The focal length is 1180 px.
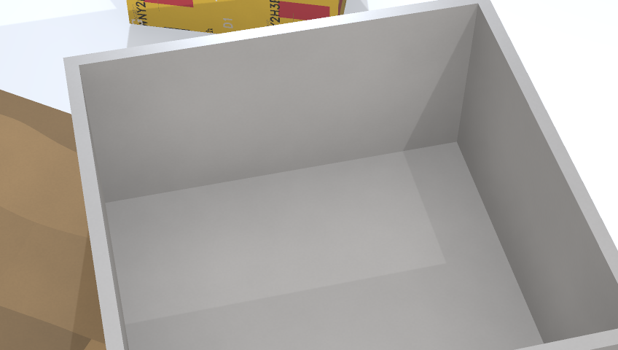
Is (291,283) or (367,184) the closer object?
(291,283)

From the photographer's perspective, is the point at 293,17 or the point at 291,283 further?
the point at 293,17

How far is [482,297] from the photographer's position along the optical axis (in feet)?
1.33

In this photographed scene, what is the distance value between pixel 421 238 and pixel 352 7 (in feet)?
0.42

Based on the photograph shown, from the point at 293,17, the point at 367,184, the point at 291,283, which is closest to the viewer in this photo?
the point at 291,283

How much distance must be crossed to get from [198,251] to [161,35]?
118mm

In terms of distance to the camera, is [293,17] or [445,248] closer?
[445,248]

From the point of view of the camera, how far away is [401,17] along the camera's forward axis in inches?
15.65

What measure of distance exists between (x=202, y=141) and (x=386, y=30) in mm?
77

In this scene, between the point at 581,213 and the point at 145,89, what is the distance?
149 millimetres

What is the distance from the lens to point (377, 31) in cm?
40.0

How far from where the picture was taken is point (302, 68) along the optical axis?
1.328ft

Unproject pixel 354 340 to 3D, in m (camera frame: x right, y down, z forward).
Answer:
(0.015, 0.055, 0.395)

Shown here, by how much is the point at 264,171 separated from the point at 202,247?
0.132 feet

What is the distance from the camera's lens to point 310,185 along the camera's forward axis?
1.440 ft

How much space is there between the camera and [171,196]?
43.5cm

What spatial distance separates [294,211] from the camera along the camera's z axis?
1.414ft

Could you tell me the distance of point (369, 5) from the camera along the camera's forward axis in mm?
510

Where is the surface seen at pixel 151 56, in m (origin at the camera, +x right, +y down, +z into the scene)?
(-0.051, -0.039, 0.384)

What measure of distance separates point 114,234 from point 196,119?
2.04 inches

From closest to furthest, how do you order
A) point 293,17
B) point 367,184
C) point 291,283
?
point 291,283, point 367,184, point 293,17

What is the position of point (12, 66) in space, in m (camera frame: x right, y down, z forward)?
(-0.121, -0.044, 0.483)

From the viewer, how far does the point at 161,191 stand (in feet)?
1.43
